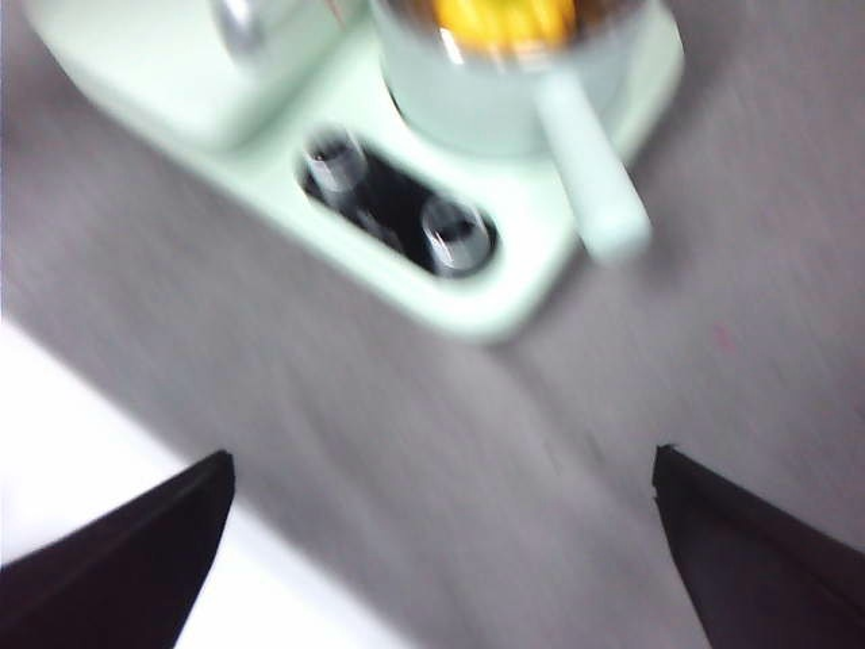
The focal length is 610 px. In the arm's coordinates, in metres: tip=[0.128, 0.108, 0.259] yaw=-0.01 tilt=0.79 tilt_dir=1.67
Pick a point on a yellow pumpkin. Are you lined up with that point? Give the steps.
Yellow pumpkin: pixel (500, 26)
Where the gripper would land, going straight down: (482, 546)
Error right in the picture ≈ 0.016 m
Error up in the picture ≈ 0.265 m
Picture right, in the arm's axes = (cos(yaw), sin(yaw)) = (cos(-0.01), sin(-0.01)) = (1.000, -0.010)
Picture up, in the arm's axes = (-sin(yaw), cos(yaw)) = (0.010, 1.000)
Move = error right × picture right + error up × picture up = 0.016 × (1.000, -0.010) + 0.265 × (0.010, 1.000) = (0.019, 0.265) m
Target = tip + move = (0.128, 0.108) + (0.019, 0.265) = (0.147, 0.373) m
Length of the move = √(0.019² + 0.265²) = 0.266 m
Lined up (within 0.02 m)? 0.266 ≥ 0.02, so no
